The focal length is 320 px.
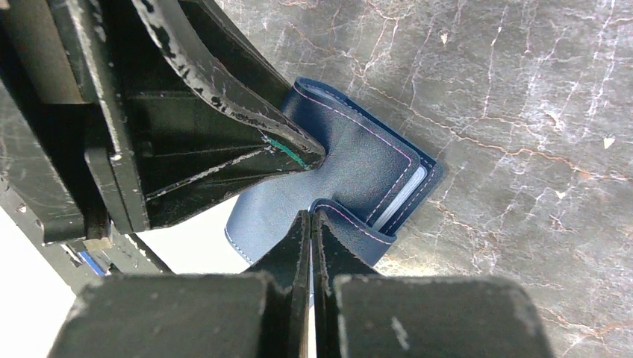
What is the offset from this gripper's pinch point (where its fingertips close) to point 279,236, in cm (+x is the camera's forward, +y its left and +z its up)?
(2.1, 1.7, -1.3)

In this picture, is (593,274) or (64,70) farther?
(593,274)

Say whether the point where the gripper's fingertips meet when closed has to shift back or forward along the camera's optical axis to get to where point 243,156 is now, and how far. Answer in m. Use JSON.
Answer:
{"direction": "back", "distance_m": 0.031}

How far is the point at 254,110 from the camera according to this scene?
0.098 metres

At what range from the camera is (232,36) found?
114mm

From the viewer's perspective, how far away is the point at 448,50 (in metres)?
0.136

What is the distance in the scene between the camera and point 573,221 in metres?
0.126

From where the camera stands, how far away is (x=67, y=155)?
0.259 feet

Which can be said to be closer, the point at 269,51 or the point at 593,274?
the point at 593,274

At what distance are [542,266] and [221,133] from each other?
0.458 feet

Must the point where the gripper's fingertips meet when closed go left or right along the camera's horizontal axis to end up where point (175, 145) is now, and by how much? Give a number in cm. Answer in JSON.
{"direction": "left", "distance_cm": 4.4}

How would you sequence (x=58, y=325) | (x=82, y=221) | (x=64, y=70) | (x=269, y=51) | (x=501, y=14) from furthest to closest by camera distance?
(x=58, y=325), (x=269, y=51), (x=501, y=14), (x=82, y=221), (x=64, y=70)

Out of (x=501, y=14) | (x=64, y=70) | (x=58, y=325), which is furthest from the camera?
(x=58, y=325)

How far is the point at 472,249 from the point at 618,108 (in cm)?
7.5

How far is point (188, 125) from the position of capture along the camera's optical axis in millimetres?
100

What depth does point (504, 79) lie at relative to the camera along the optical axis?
12.8cm

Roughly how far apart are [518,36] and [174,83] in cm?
12.6

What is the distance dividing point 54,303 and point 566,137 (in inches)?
18.29

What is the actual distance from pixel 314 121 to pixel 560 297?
0.128m

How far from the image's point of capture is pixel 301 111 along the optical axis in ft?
0.479

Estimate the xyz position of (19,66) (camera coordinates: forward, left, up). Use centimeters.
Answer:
(6.3, 5.8, 2.2)

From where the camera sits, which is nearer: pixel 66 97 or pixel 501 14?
pixel 66 97

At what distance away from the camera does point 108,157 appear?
0.079 m

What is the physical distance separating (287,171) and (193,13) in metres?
0.069

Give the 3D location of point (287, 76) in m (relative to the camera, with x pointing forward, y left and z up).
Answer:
(0.173, 0.015, 0.056)

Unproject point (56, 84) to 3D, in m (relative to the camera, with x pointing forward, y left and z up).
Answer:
(0.068, 0.055, 0.020)

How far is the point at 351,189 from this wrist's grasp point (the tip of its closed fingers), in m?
0.023
